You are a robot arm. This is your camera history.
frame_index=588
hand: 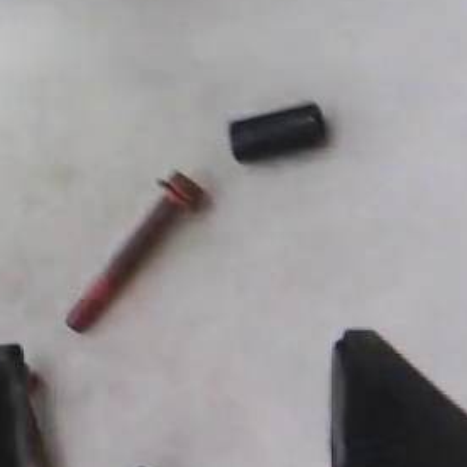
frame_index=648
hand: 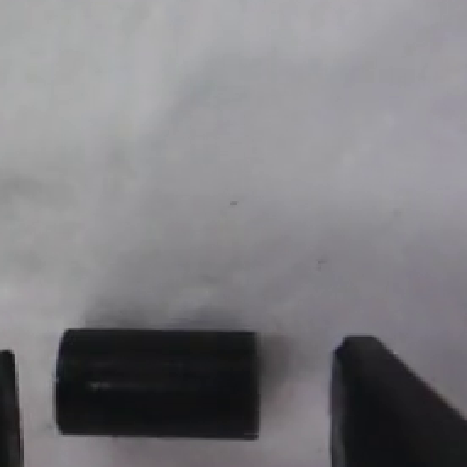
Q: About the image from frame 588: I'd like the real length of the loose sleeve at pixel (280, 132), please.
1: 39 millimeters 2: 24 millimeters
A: 1: 39 millimeters
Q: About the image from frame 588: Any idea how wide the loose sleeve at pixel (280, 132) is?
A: 19 millimeters
